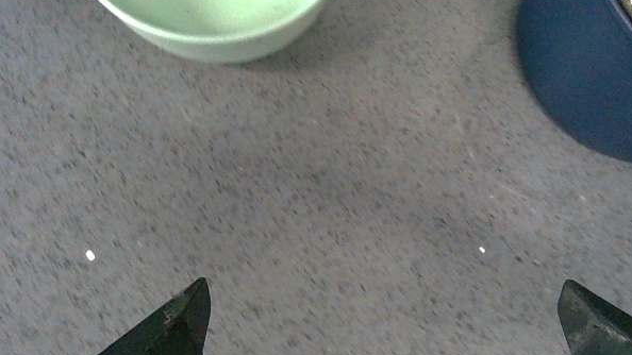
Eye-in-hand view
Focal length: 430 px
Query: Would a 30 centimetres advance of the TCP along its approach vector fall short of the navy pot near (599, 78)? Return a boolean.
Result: false
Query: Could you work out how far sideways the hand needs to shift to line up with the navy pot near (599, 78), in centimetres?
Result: 12.6 centimetres right
